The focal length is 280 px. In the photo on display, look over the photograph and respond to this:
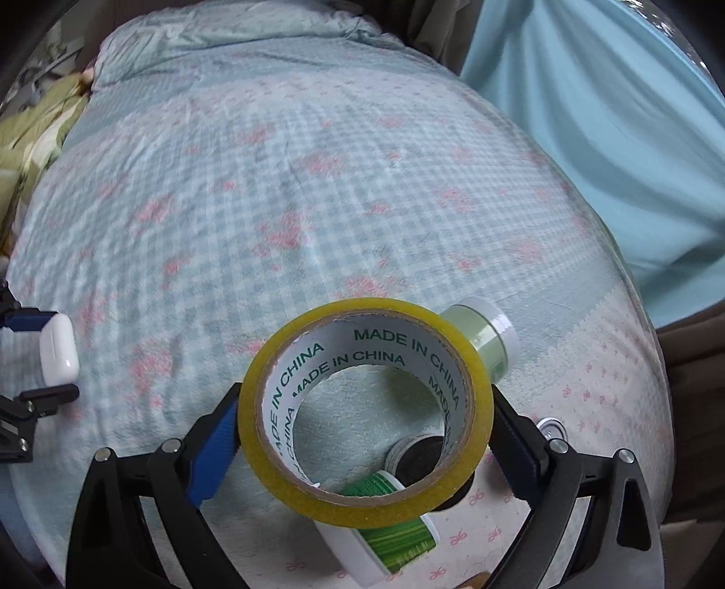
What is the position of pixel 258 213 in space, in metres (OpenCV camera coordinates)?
(-0.097, -0.089, 0.234)

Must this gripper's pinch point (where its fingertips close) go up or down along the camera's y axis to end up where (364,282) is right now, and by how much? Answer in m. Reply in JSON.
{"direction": "up", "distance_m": 0.059}

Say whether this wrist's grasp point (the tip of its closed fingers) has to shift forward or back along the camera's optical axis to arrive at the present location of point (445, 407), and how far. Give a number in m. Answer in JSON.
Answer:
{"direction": "back", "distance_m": 0.020}

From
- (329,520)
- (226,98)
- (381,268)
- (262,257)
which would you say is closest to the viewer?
(329,520)

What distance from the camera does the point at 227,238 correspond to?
0.218 m

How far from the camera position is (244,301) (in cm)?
20.2

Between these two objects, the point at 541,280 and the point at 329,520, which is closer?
the point at 329,520

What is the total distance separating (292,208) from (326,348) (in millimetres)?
174

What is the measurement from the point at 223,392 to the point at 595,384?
0.392 meters

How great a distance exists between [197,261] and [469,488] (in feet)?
0.882

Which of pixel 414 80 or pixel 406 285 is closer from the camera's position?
pixel 406 285

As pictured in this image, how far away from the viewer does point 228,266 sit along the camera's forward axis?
0.209 meters

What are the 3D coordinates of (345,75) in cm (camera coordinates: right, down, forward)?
(-3.4, -45.1, 39.5)

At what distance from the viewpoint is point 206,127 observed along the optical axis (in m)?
0.271

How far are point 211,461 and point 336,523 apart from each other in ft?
0.142

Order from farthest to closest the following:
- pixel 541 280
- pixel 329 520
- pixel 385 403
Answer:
1. pixel 541 280
2. pixel 385 403
3. pixel 329 520

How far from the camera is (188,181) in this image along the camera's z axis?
0.233 m

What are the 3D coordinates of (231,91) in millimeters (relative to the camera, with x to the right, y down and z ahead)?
(-220, -364, 317)

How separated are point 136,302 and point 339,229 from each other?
0.195m

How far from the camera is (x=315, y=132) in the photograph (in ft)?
0.977

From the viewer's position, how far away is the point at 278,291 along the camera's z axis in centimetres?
21.1

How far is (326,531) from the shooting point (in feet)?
0.379

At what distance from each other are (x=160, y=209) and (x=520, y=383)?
0.394 meters

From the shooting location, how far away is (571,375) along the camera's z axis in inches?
9.44

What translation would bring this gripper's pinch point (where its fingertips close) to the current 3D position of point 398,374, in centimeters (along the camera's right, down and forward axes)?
(2.5, 1.3, 7.9)

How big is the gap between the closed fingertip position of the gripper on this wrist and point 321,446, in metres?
0.081

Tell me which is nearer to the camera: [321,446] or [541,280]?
[321,446]
